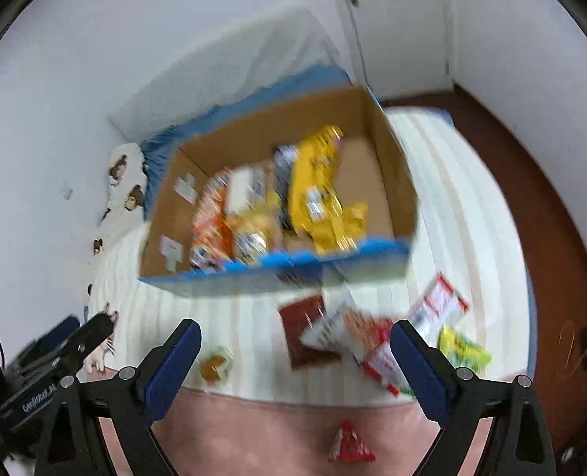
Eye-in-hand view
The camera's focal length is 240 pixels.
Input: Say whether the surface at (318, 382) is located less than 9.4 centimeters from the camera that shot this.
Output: No.
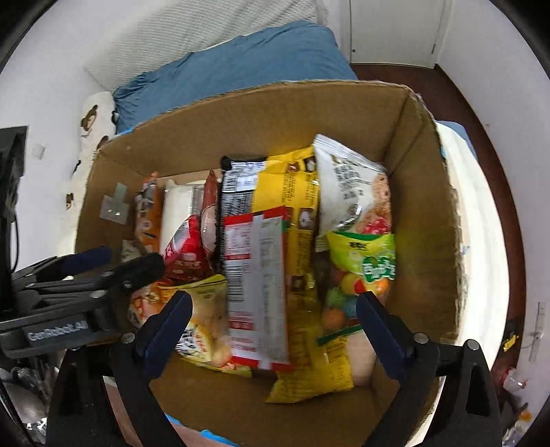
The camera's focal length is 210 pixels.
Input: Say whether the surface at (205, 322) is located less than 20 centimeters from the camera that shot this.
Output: Yes.
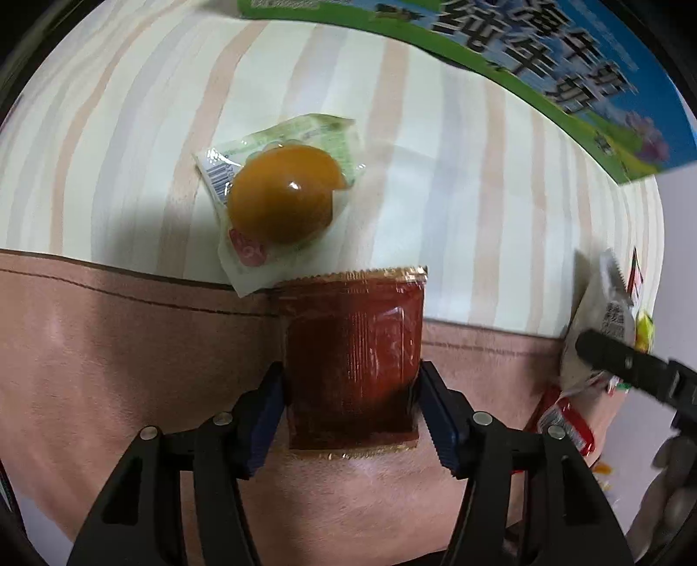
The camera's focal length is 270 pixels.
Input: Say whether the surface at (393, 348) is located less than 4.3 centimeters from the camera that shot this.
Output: No.
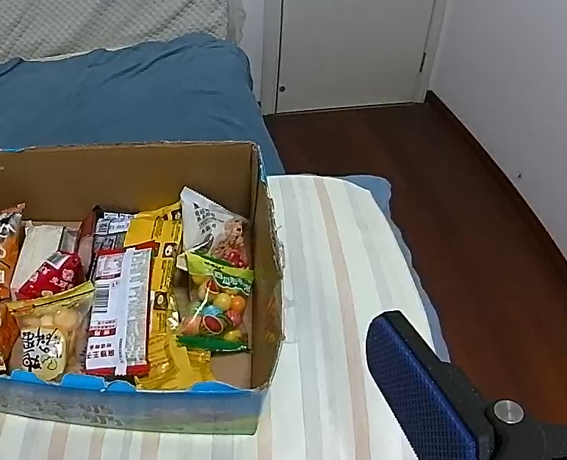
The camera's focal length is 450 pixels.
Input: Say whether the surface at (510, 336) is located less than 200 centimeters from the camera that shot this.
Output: Yes.
